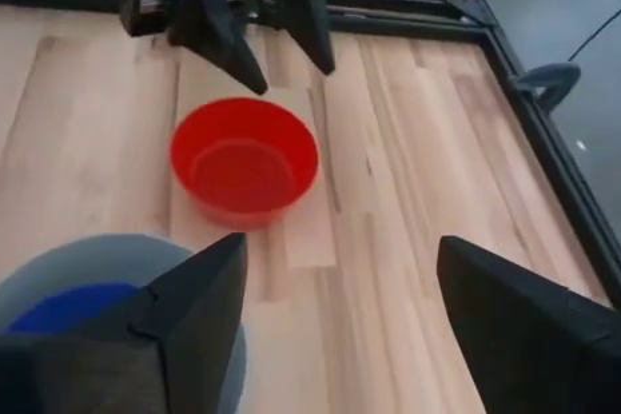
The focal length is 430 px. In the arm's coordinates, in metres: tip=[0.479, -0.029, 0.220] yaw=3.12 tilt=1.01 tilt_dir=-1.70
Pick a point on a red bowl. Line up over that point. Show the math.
Red bowl: at (243, 146)
Spot straight below the gripper: (263, 406)
Gap right in the picture ≈ -0.035 m
Gap up in the picture ≈ 0.215 m
Picture right, in the arm's axes = (cos(yaw), sin(yaw)) = (cos(3.12), sin(3.12)) = (-1.000, 0.022)
Picture up, in the arm's axes = (-sin(yaw), cos(yaw)) = (-0.022, -1.000)
Move = gap right × picture right + gap up × picture up = -0.035 × (-1.000, 0.022) + 0.215 × (-0.022, -1.000) = (0.030, -0.216) m
Target = tip + move = (0.479, -0.029) + (0.030, -0.216) = (0.509, -0.245) m
Length of the move = √(0.030² + (-0.216)²) = 0.218 m
Lined up before the move (within 0.02 m)? 0.218 ≥ 0.02, so no
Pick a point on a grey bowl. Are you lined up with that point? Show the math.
Grey bowl: at (116, 258)
Spot straight below the gripper: (263, 406)
Gap right in the picture ≈ -0.106 m
Gap up in the picture ≈ 0.074 m
Picture right, in the arm's axes = (cos(yaw), sin(yaw)) = (cos(3.12), sin(3.12)) = (-1.000, 0.022)
Picture up, in the arm's axes = (-sin(yaw), cos(yaw)) = (-0.022, -1.000)
Move = gap right × picture right + gap up × picture up = -0.106 × (-1.000, 0.022) + 0.074 × (-0.022, -1.000) = (0.104, -0.076) m
Target = tip + move = (0.479, -0.029) + (0.104, -0.076) = (0.583, -0.105) m
Length of the move = √(0.104² + (-0.076)²) = 0.129 m
Lined up (within 0.02 m)? 0.129 ≥ 0.02, so no
